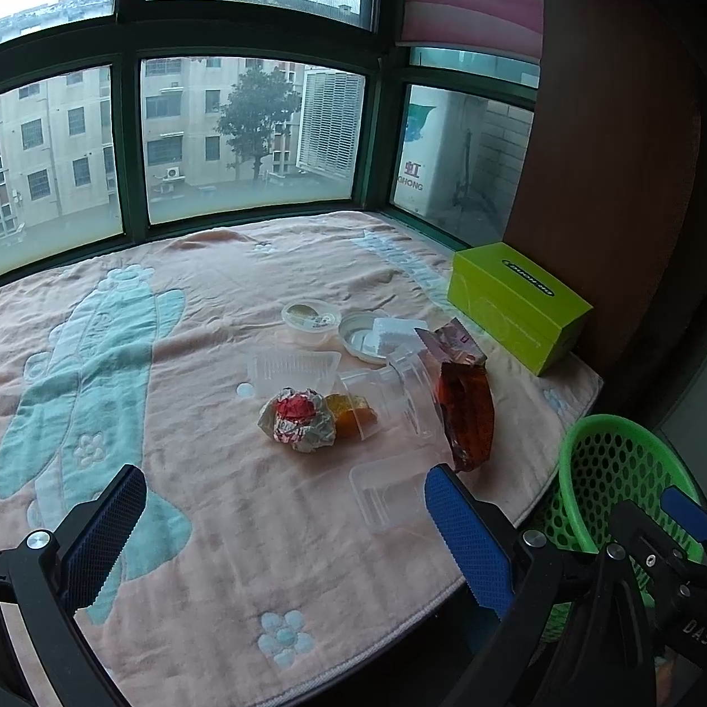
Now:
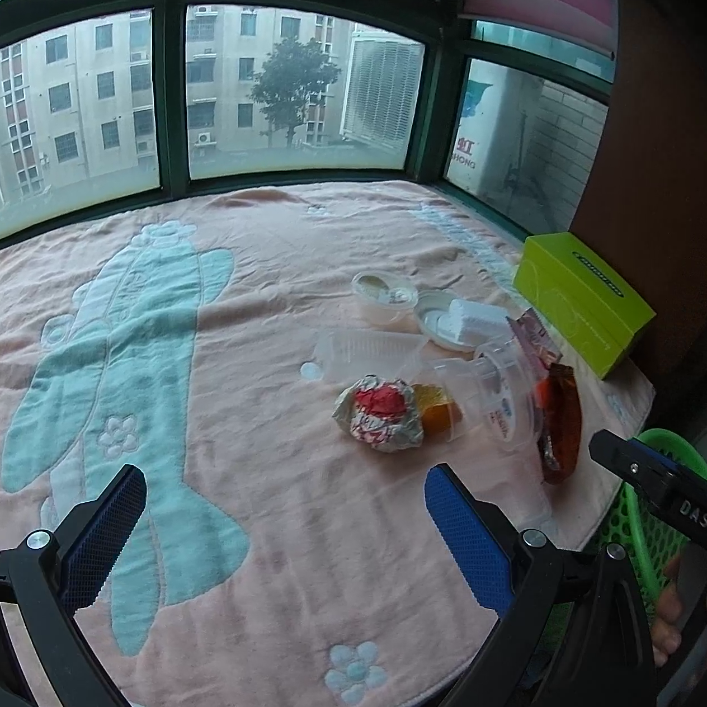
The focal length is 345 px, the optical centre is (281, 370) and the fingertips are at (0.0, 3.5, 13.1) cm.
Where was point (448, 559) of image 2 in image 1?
[365, 540]
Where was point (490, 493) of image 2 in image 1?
[410, 482]
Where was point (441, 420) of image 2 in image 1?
[352, 422]
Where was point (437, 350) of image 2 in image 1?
[359, 365]
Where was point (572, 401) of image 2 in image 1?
[480, 396]
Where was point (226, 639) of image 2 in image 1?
[173, 606]
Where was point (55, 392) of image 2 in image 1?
[37, 417]
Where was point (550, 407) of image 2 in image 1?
[449, 402]
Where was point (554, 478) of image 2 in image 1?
[466, 466]
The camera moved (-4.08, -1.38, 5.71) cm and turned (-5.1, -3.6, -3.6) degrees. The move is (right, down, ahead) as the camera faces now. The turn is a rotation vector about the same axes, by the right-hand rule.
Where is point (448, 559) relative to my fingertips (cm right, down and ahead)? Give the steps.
Match in image 1: (365, 540)
Lens distortion: too large to triangulate
Estimated depth: about 18.9 cm
Right of the camera: about 11.4 cm
Down from the camera: about 12.9 cm
Offset = (right, down, depth) - fingertips = (11.4, 12.9, 18.9) - (0.0, 3.5, 13.1) = (11.4, 9.4, 5.8) cm
Would closing now pinch that exact spot? no
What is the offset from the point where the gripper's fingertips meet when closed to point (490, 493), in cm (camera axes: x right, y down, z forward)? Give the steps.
Match in image 1: (410, 482)
Lens distortion: too large to triangulate
Estimated depth: about 22.0 cm
Right of the camera: about 16.3 cm
Down from the camera: about 9.5 cm
Offset = (right, down, depth) - fingertips = (16.3, 9.5, 22.0) - (0.0, 3.5, 13.1) = (16.3, 6.0, 8.9) cm
Would closing now pinch that exact spot? no
